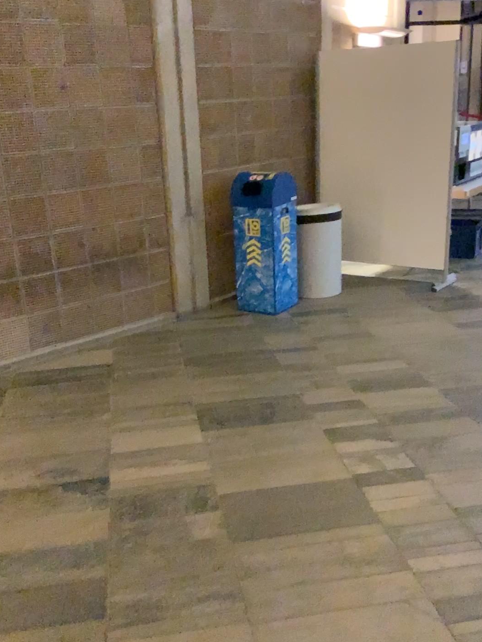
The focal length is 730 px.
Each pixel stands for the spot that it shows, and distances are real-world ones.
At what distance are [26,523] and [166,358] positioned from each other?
1897 millimetres

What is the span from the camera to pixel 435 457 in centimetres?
329

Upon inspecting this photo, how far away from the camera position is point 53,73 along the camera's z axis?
4591 millimetres

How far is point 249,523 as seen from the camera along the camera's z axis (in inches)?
112

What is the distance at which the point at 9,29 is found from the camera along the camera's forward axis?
14.2ft

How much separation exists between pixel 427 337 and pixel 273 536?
249cm

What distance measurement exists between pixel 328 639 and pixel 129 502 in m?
1.13

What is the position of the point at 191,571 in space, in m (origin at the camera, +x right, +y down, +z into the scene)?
(-0.18, 0.89, 2.57)

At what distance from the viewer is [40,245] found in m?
4.73

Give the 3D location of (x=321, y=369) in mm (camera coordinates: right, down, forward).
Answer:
(492, 293, 4428)

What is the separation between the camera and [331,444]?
137 inches

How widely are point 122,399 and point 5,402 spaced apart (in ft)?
2.21

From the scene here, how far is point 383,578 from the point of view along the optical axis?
248 centimetres

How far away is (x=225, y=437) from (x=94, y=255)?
198 centimetres

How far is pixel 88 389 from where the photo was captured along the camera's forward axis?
4.28m

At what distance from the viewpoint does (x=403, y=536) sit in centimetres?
271

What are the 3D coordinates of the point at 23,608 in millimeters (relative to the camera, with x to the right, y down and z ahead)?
(-729, 964, 2418)
